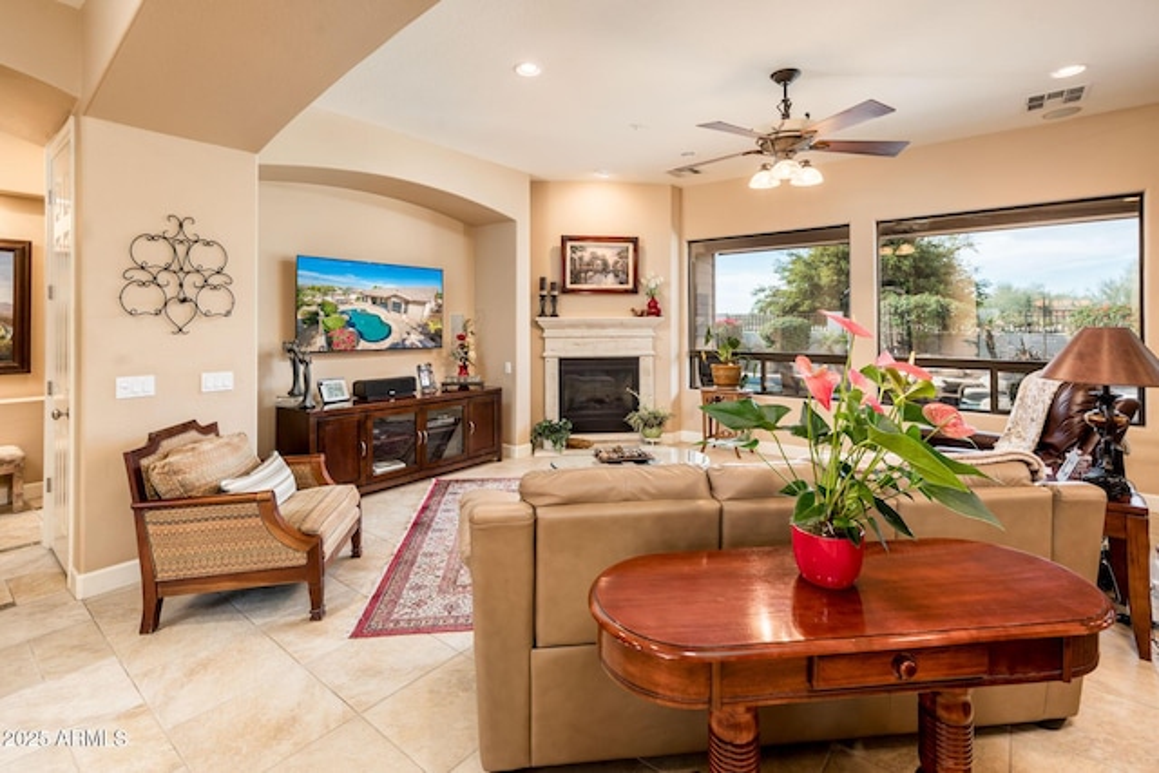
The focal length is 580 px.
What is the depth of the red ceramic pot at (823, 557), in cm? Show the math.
Endpoints: (793, 555), (864, 555)
Physical span ≈ 17.0 cm
Apparent span = 864 - 793 = 71 px
Depth = focal length · physical span / apparent span = 580 · 17.0 / 71 = 138.9 cm
